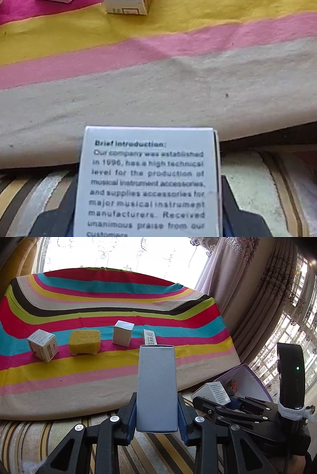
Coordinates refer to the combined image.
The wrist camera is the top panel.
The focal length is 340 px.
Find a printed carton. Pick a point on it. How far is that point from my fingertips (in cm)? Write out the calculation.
Where the fingertips would meet: at (155, 187), depth: about 12.9 cm
Printed carton: at (150, 193), depth: about 8.8 cm
Forward = object depth - fingertip depth = 8.8 - 12.9 = -4.1 cm
Right of the fingertips: about -0.2 cm
Down from the fingertips: about -1.0 cm
Straight-line distance = sqrt(forward^2 + right^2 + down^2) = sqrt((-4.1)^2 + (-0.2)^2 + (-1.0)^2) = 4.2 cm
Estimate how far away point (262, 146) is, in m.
0.209
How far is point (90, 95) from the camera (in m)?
0.198
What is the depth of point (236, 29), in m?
0.214
